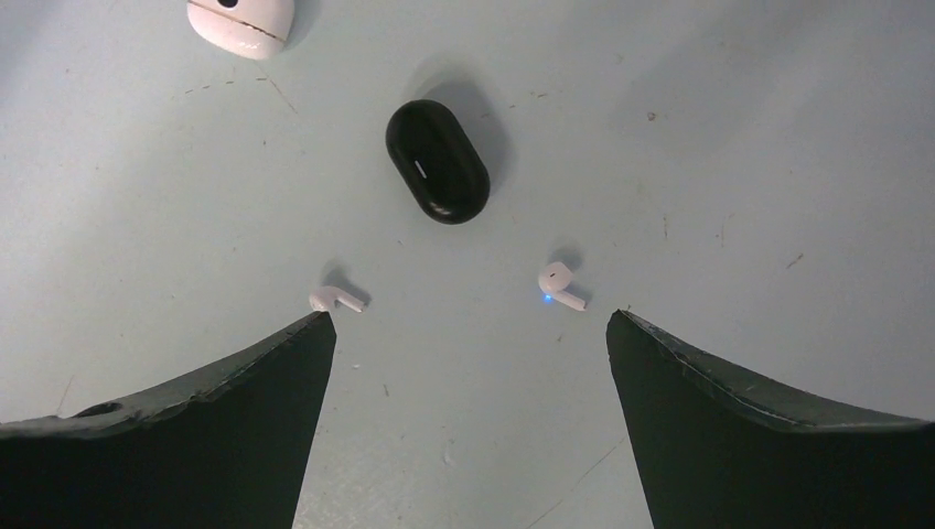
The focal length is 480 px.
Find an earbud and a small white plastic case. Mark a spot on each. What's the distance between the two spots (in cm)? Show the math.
Earbud: pixel (556, 276), depth ≈ 25.4 cm
Small white plastic case: pixel (245, 27), depth ≈ 24.0 cm
Difference in the image plane ≈ 20.5 cm
Depth difference = 25.4 − 24.0 = 1.4 cm
Total distance = √(difference in the image plane² + depth difference²) = √(20.5² + 1.4²) = 20.5 cm
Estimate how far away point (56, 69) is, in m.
0.28
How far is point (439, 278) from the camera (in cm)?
26.9
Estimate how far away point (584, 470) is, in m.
0.28
